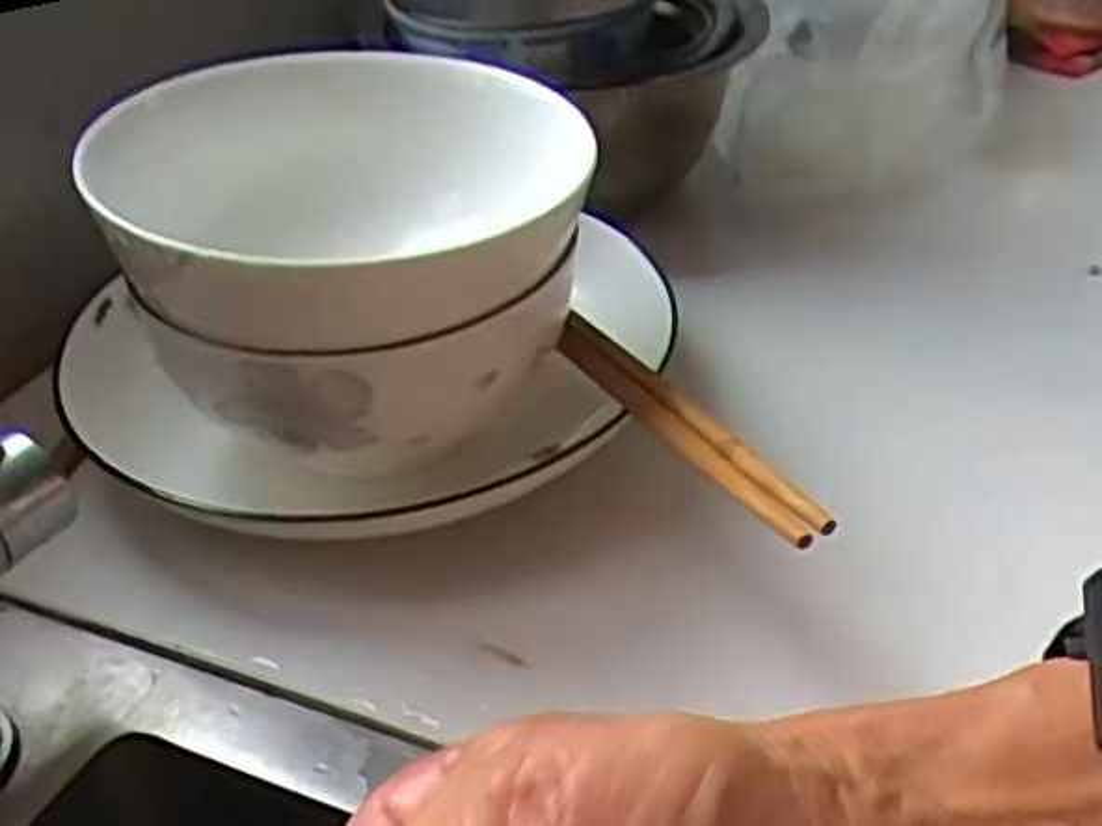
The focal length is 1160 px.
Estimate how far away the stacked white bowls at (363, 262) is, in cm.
34.5
